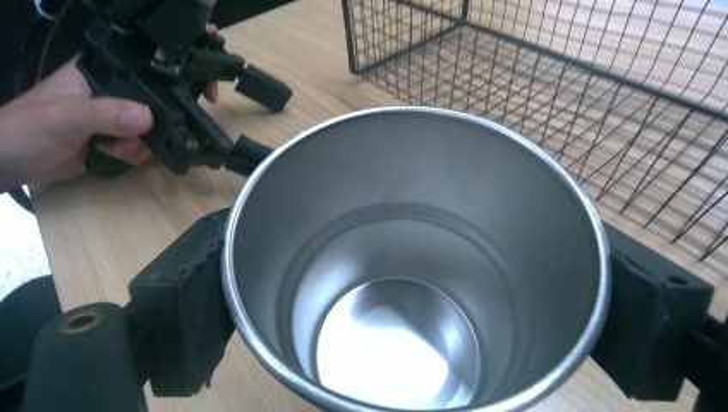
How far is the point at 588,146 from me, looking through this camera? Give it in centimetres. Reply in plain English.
The depth of the point at 588,146 is 24.7 cm.
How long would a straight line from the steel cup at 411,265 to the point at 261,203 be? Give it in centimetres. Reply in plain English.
As the crow flies, the steel cup at 411,265 to the point at 261,203 is 5.8 cm.
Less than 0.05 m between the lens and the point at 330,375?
no
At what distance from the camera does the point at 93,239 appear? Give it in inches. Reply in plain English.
The range from the camera to the point at 93,239 is 9.2 in.
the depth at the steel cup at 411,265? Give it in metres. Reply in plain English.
Relative to the camera, the steel cup at 411,265 sits at a depth of 0.124 m.
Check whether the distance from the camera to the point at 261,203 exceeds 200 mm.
no
